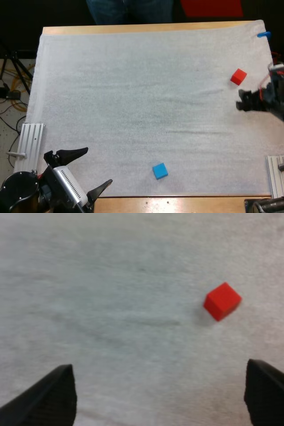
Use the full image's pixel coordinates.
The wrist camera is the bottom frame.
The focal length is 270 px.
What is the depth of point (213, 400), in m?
0.398
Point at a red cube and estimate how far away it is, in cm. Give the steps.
Pixel: (222, 301)
Edge pixels: (209, 312), (234, 290)
Span in the image = √((234 - 209)² + (312 - 290)²) = 33 px
True span ≈ 5.2 cm
Depth = focal length × true span / span in the image = 270 × 5.2 / 33 = 42.5 cm
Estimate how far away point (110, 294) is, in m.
0.481
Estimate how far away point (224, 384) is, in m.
0.407
